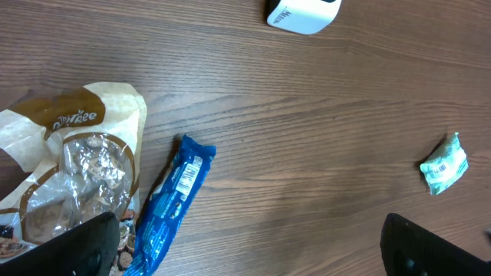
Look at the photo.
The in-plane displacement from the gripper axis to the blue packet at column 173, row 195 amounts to 8.6 centimeters left and 11.7 centimeters down.
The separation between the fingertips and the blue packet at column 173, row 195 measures 21.8 centimeters.
